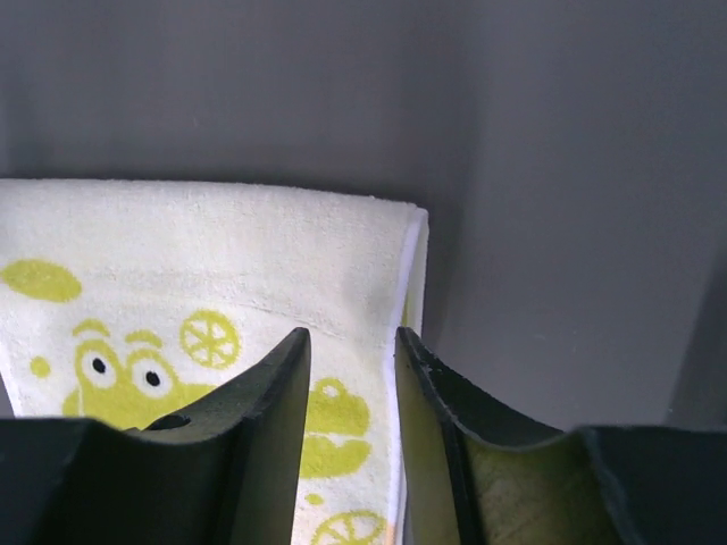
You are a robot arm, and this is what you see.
(1) How much distance lies between point (652,334) and point (366,42), point to point?
A. 0.464 m B. 0.322 m C. 0.223 m D. 0.155 m
Solution: D. 0.155 m
(2) Camera distance of point (366,42)?
A. 0.109 m B. 0.170 m
Solution: B. 0.170 m
(3) If you measured from the camera, would point (652,334) or point (331,511) be closer?
A. point (652,334) B. point (331,511)
Solution: A. point (652,334)
(4) How far off is point (428,200) from whoever took this picture?
A. 0.178 m B. 0.094 m
Solution: A. 0.178 m
(5) Estimate depth: point (7,237).
A. 0.493 m B. 0.243 m
Solution: B. 0.243 m
(6) Estimate the distance between the camera and point (58,292).
A. 0.040 m B. 0.241 m C. 0.073 m D. 0.132 m
Solution: B. 0.241 m
(7) Along the viewing direction, how far away is point (48,277)?
A. 0.065 m B. 0.034 m C. 0.240 m D. 0.125 m
Solution: C. 0.240 m
